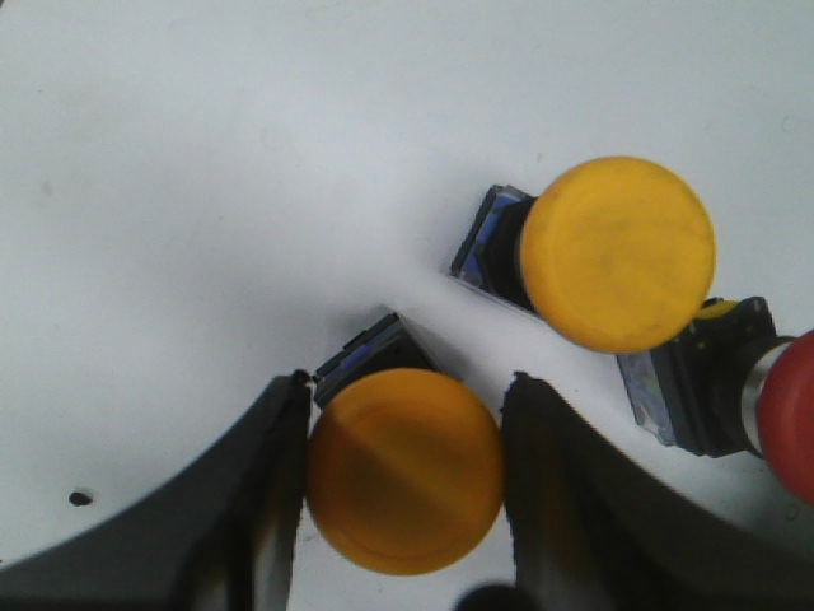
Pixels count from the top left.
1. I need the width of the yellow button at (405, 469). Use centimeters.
3.7 centimeters
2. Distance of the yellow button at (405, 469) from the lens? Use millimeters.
116 millimeters
